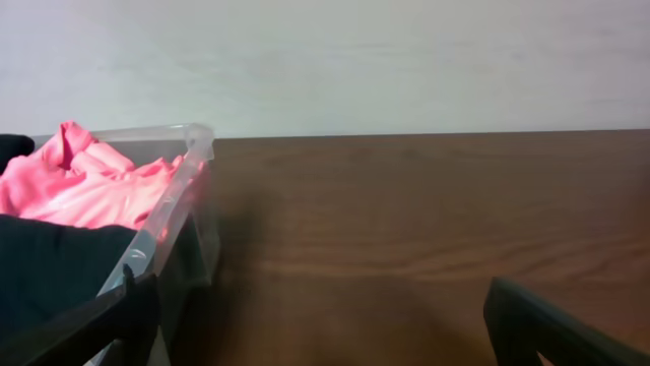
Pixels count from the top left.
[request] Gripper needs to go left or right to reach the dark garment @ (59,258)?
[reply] For the dark garment @ (59,258), it's left.
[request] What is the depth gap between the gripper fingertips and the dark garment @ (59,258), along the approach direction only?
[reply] Close to 0.093 metres.
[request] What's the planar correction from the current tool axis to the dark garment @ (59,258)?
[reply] Shift 0.165 metres left and 0.058 metres down.
